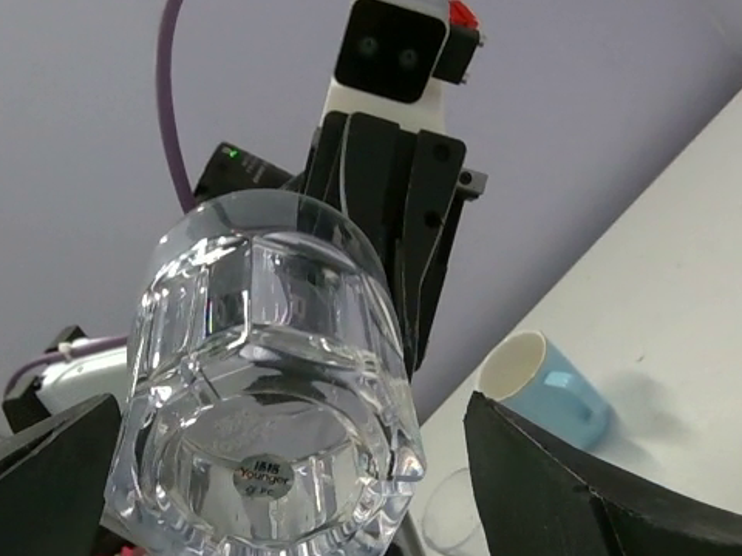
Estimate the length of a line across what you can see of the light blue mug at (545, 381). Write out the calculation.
Actual size ≈ 12.5 cm
Endpoints: (491, 351), (608, 418)
Apparent size = √((608 − 491)² + (418 − 351)²) = 135 px
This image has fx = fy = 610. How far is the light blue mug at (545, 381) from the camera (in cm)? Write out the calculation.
Depth = focal length × actual size / apparent size = 610 × 12.5 / 135 = 56.5 cm
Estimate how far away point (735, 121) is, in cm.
70.8
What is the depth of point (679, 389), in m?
0.54
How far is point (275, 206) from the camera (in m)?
0.17
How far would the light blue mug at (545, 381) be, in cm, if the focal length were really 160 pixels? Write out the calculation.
Depth = focal length × actual size / apparent size = 160 × 12.5 / 135 = 14.8 cm
